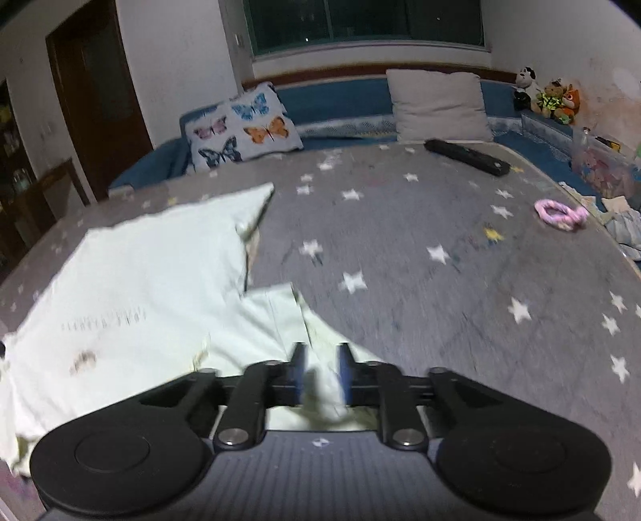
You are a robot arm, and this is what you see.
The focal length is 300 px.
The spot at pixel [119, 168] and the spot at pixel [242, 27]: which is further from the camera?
spot at pixel [119, 168]
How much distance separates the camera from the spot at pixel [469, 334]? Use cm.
20
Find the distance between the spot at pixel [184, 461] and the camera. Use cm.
4
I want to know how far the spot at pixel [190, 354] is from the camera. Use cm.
22
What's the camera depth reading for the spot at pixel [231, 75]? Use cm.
161
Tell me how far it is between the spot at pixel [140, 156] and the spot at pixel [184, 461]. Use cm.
269
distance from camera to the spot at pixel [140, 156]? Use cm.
202
